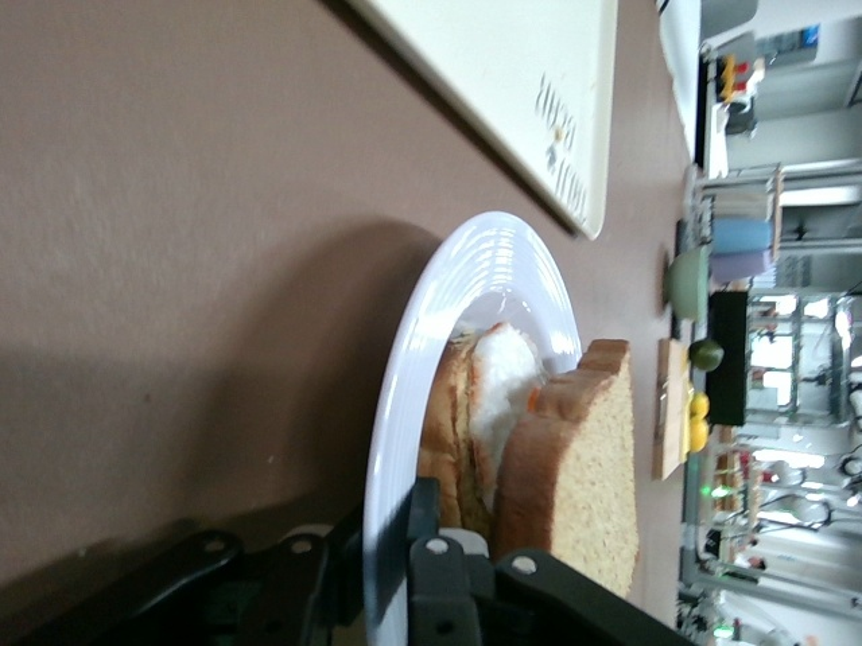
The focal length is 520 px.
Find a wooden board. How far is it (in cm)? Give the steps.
Pixel: (671, 424)
Edges: (670, 474), (672, 340)
Apparent span = √((672 - 670)² + (474 - 340)²) = 134 px
True span ≈ 24.4 cm
Distance from the camera = focal length · true span / apparent span = 520 · 24.4 / 134 = 94.7 cm
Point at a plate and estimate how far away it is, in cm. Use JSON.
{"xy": [492, 272], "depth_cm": 20.1}
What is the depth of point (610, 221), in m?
0.54
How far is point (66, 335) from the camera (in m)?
0.11
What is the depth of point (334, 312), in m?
0.18
